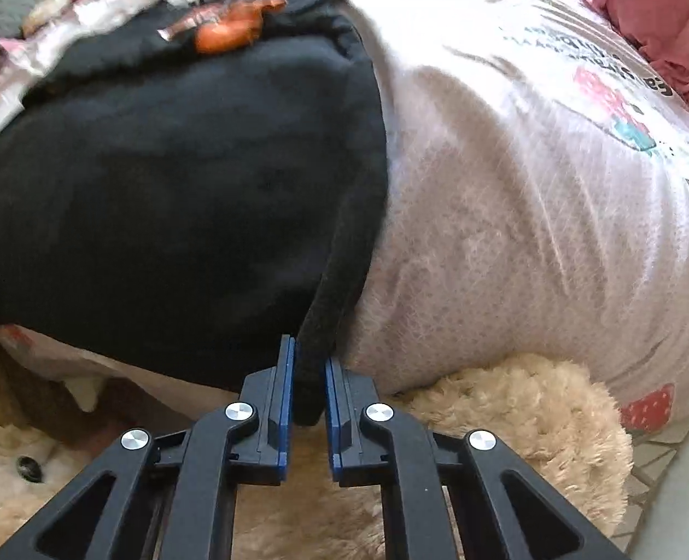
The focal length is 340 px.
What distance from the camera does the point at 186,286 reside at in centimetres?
13.5

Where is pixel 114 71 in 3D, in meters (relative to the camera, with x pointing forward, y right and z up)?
(0.201, -0.199, 0.184)

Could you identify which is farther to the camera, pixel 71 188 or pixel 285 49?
pixel 285 49

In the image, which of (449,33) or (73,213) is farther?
(449,33)

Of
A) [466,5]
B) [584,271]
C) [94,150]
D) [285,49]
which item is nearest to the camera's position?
[584,271]

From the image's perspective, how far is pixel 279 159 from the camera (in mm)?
145

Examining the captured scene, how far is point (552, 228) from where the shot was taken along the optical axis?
0.437 ft

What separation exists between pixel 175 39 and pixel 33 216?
18.2 cm

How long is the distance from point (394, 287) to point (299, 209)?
0.05 meters

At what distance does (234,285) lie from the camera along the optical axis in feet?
0.44

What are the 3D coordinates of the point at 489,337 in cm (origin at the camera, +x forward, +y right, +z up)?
(13.6, 6.3, -2.5)

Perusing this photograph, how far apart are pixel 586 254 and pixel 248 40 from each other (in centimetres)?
26.3

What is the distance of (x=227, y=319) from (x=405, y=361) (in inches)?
3.00

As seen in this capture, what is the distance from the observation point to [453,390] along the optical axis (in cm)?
13.6

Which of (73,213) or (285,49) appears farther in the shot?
(285,49)

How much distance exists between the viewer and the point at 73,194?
149mm

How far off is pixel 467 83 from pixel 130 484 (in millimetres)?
194

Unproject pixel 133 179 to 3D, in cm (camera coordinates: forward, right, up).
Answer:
(14.8, -11.3, 5.4)

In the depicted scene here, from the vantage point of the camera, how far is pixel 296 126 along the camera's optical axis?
151 mm

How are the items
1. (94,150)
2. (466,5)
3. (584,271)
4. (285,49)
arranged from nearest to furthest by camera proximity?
(584,271) < (94,150) < (285,49) < (466,5)

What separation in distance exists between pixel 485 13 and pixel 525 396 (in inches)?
12.96

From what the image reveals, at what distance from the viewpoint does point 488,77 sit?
6.21 inches

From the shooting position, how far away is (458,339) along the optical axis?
0.442 feet
